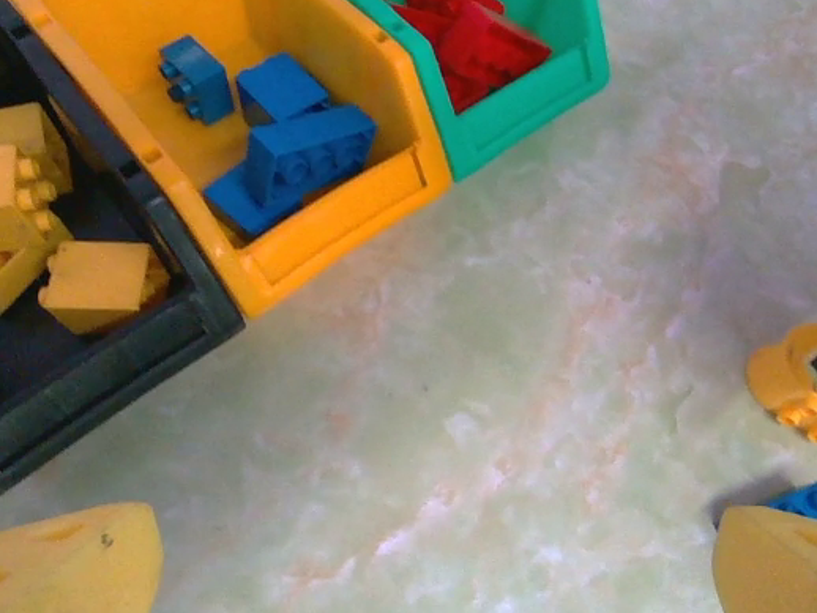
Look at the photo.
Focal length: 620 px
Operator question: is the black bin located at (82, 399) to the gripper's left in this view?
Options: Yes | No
Yes
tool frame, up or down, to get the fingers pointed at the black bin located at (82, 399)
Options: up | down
down
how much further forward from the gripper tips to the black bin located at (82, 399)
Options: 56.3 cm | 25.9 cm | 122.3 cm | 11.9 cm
11.9 cm
